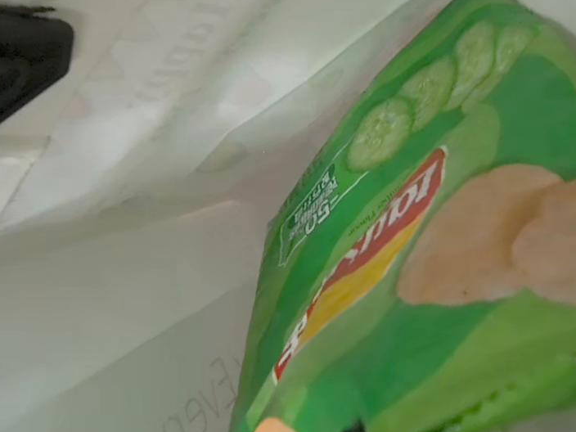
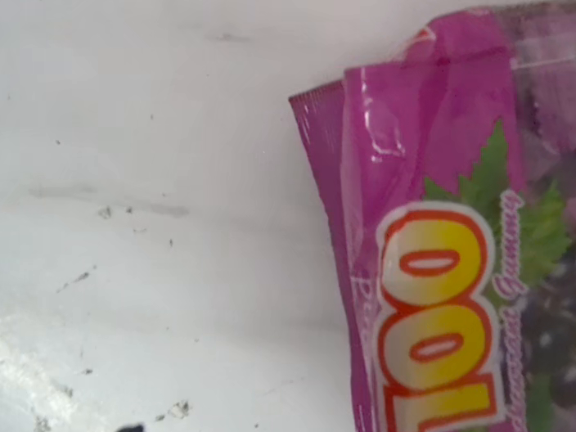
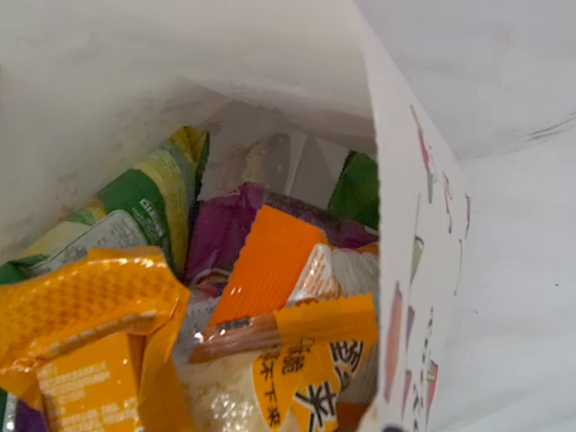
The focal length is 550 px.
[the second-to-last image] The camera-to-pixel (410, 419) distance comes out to 12.2 cm.
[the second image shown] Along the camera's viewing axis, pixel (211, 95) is 17.1 cm out.
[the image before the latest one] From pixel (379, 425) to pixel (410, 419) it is 0.7 cm.
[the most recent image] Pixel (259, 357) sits 17.0 cm from the camera.
